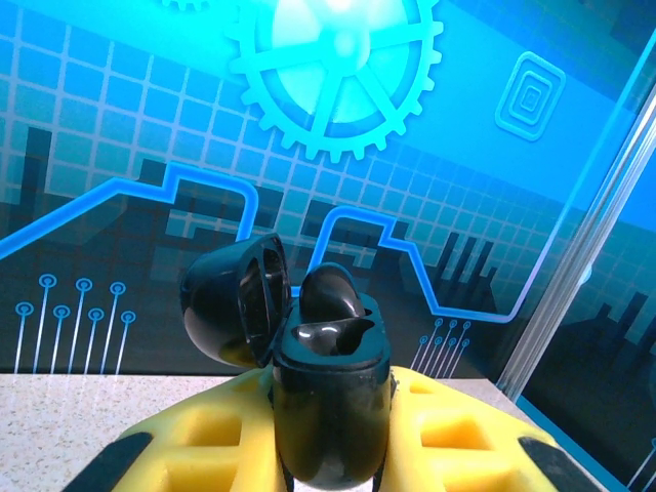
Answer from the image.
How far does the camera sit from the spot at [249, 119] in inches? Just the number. 19.0
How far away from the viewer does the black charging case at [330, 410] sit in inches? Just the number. 2.5
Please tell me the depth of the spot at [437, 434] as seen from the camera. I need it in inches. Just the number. 2.6
